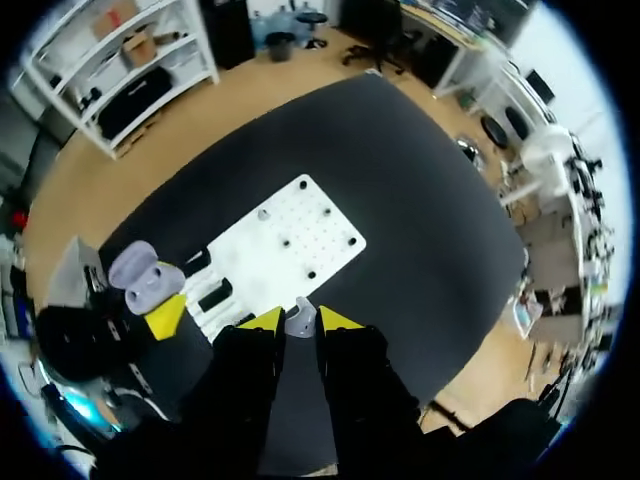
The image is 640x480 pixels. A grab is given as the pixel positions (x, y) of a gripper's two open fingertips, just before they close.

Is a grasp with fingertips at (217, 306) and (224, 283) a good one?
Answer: No

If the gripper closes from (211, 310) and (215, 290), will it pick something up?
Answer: No

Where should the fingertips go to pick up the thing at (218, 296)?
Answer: [[212, 285], [227, 306]]

